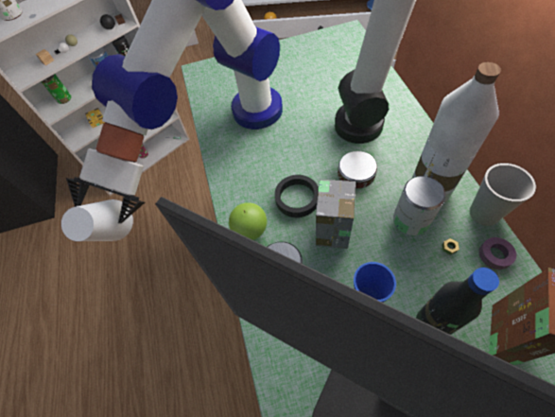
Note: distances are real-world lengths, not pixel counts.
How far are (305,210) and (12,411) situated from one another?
4.959ft

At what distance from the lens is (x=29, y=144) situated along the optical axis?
1.837 meters

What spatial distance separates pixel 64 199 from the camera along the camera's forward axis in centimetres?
193.0

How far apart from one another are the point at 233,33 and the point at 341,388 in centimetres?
67.0

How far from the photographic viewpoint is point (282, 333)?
47.9cm

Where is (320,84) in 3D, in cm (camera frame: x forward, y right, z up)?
(98.6, 11.6, 34.1)

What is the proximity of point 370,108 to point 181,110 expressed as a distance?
1684 millimetres

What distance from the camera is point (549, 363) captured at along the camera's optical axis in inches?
23.49

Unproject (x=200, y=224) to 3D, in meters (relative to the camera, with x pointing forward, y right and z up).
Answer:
(0.269, -0.058, -0.012)

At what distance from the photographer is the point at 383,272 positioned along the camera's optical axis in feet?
2.026

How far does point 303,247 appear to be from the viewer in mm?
741

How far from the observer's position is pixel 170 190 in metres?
1.902

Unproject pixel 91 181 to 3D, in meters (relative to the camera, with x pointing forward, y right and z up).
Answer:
(0.656, -0.342, 0.050)

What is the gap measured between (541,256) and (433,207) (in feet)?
1.581

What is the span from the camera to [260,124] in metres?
0.901

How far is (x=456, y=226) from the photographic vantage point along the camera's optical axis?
0.736 meters
